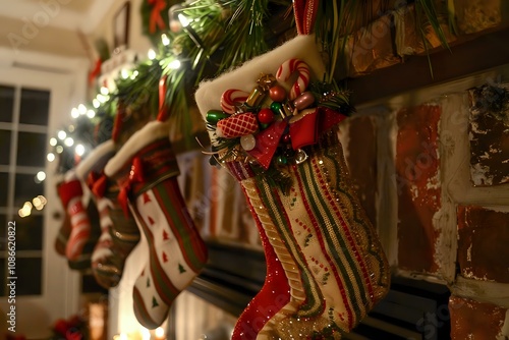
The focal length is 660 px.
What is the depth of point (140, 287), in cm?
132.5
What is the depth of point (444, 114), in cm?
94.4
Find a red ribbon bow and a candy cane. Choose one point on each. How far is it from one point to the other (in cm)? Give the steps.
Red ribbon bow: at (129, 183), depth ≈ 128.3 cm
Candy cane: at (300, 77), depth ≈ 90.8 cm
Offset in the image plane ≈ 34.4 cm
Depth offset = 128.3 - 90.8 = 37.5 cm
Straight-line distance = sqrt(offset in the image plane^2 + depth offset^2) = sqrt(34.4^2 + 37.5^2) = 50.9 cm
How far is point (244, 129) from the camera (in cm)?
92.0
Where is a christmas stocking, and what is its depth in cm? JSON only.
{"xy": [158, 221], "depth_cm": 128.5}
